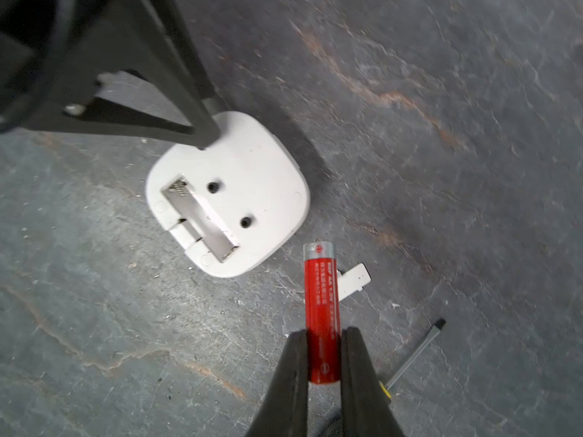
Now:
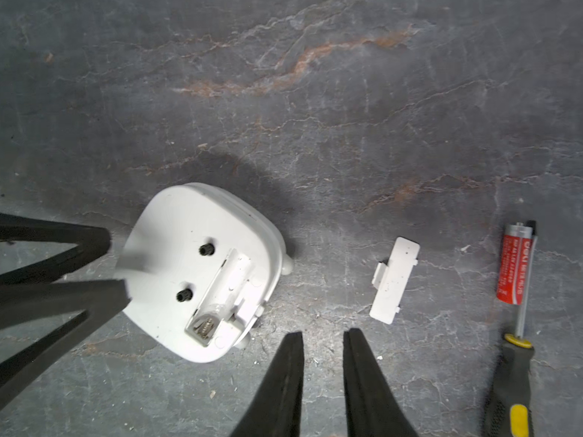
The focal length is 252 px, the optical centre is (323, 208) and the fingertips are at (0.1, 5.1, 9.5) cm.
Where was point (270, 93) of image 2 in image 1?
[354, 94]
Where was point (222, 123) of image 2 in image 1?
[306, 80]
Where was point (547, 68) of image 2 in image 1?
[512, 237]
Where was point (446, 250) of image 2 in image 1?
[383, 297]
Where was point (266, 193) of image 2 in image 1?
[298, 155]
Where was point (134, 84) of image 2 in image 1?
out of view
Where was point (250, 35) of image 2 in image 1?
[371, 45]
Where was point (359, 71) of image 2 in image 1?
[417, 138]
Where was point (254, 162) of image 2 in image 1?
[307, 127]
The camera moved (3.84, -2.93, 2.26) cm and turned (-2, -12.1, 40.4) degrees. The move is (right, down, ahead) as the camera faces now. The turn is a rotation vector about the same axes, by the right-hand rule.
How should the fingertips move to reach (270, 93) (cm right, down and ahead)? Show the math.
Match in image 1: (354, 94)
Lens distortion: small, but non-square pixels can throw off triangulation
Depth by eye ≈ 18.4 cm
Right of the camera ≈ -3.8 cm
Down from the camera ≈ -7.8 cm
Offset = (right, down, depth) - fingertips = (-3.8, -7.8, 18.4) - (0.1, 5.1, 9.5) = (-3.9, -12.9, 8.9) cm
If I closed now, would that point be between the fingertips? no
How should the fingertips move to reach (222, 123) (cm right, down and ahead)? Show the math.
Match in image 1: (306, 80)
Lens distortion: small, but non-square pixels can throw off triangulation
Depth by eye ≈ 18.8 cm
Right of the camera ≈ -7.5 cm
Down from the camera ≈ -5.9 cm
Offset = (right, down, depth) - fingertips = (-7.5, -5.9, 18.8) - (0.1, 5.1, 9.5) = (-7.6, -11.0, 9.3) cm
If I closed now, would that point be between the fingertips? no
